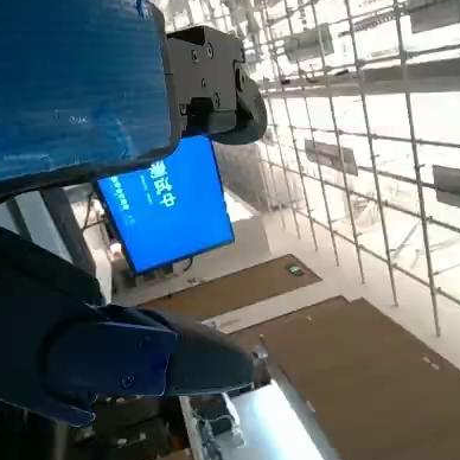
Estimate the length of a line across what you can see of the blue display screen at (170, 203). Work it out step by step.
Real size ≈ 34.0 cm
Opposite edges: (112, 225), (222, 184)
Size in pixels = √((222 - 112)² + (225 - 184)²) = 117 px
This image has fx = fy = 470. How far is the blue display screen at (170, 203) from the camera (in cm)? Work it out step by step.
Depth = focal length · real size / size in pixels = 470 · 34.0 / 117 = 136.6 cm
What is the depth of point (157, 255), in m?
1.403
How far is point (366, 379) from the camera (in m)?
2.717
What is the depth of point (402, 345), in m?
2.919
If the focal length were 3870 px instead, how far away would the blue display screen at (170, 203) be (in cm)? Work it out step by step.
Depth = focal length · real size / size in pixels = 3870 · 34.0 / 117 = 1124.6 cm
